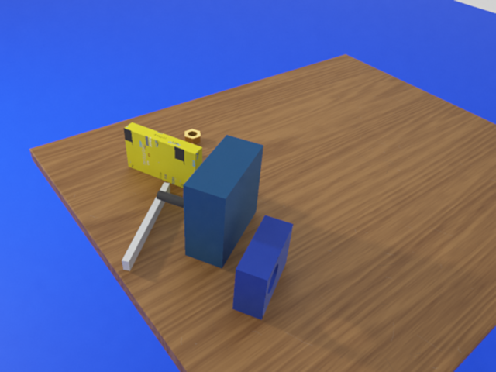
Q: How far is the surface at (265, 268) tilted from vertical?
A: 90°
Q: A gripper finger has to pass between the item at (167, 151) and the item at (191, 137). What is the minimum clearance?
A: 104 mm
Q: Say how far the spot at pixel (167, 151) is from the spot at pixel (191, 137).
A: 146 mm
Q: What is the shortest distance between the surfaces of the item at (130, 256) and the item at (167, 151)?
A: 21 mm
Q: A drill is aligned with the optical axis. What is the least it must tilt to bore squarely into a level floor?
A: 51°
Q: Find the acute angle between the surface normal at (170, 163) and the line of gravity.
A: 90°
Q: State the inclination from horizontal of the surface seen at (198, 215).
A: 90°
